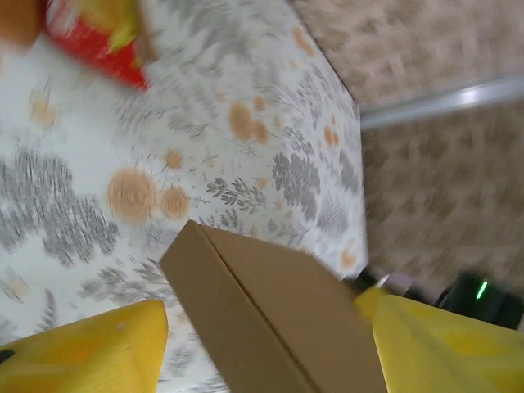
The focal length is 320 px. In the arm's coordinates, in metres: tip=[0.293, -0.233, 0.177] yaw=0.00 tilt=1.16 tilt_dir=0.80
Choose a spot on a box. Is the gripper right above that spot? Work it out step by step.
Box: pixel (279, 327)
Going straight down, the gripper lands at: (26, 301)
Offset right in the image ~ 0.071 m
Offset up in the image ~ -0.014 m
Image right, in the arm's axes = (cos(yaw), sin(yaw)) = (cos(0.00), sin(0.00)) = (1.000, 0.000)
Image up, in the arm's axes = (-sin(yaw), cos(yaw)) = (0.000, 1.000)
Move = offset right * image right + offset up * image up = 0.071 * (1.000, 0.000) + (-0.014) * (0.000, 1.000) = (0.071, -0.014) m
Target = tip + move = (0.293, -0.233) + (0.071, -0.014) = (0.364, -0.247) m
Distance to move = sqrt(0.071**2 + (-0.014)**2) = 0.072 m
Lined up (within 0.02 m)? 0.072 >= 0.02, so no
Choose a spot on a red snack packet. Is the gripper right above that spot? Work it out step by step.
Red snack packet: pixel (99, 30)
Going straight down, the gripper lands at: (26, 301)
Offset right in the image ~ 0.002 m
Offset up in the image ~ 0.169 m
Image right, in the arm's axes = (cos(yaw), sin(yaw)) = (cos(0.00), sin(0.00)) = (1.000, 0.000)
Image up, in the arm's axes = (-sin(yaw), cos(yaw)) = (0.000, 1.000)
Move = offset right * image right + offset up * image up = 0.002 * (1.000, 0.000) + 0.169 * (0.000, 1.000) = (0.002, 0.169) m
Target = tip + move = (0.293, -0.233) + (0.002, 0.169) = (0.295, -0.064) m
Distance to move = sqrt(0.002**2 + 0.169**2) = 0.169 m
Lined up (within 0.02 m)? 0.169 >= 0.02, so no
